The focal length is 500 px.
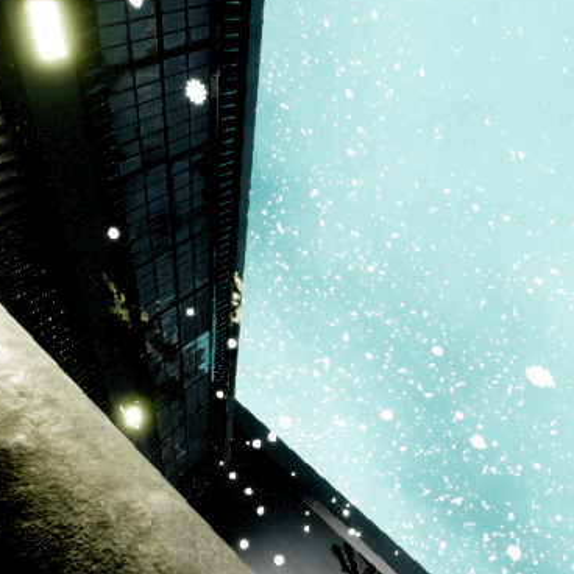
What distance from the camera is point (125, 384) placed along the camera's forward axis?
317 inches

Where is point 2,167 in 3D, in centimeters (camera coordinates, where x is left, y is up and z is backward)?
(254, 105, -456)

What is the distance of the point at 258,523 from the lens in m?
17.1

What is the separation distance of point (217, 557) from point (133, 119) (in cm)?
465

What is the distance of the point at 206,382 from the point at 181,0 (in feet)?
24.4

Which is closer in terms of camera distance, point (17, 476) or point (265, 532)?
point (17, 476)

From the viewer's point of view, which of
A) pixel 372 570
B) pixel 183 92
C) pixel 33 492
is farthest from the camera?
pixel 372 570

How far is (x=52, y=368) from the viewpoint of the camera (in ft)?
9.58

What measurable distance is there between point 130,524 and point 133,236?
4.81 metres

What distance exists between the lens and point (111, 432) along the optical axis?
2686 mm

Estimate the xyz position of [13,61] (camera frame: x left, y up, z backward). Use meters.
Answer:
(2.21, 1.81, -4.15)

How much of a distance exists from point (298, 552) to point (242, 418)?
4966 millimetres

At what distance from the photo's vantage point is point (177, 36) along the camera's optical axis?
17.6ft

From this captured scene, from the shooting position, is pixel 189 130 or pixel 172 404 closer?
pixel 189 130

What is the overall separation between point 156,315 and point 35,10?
4752 millimetres

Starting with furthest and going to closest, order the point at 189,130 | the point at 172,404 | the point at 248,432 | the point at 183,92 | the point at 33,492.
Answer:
the point at 248,432 > the point at 172,404 > the point at 189,130 > the point at 183,92 > the point at 33,492

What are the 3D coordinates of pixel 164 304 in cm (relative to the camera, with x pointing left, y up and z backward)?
(192, -30, -789)

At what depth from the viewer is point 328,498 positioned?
16.9 m

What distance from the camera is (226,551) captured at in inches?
94.2

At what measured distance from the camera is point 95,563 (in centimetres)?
204

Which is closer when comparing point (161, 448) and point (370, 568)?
point (161, 448)

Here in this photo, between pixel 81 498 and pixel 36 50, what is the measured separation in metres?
3.59

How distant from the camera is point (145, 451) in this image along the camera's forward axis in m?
9.96
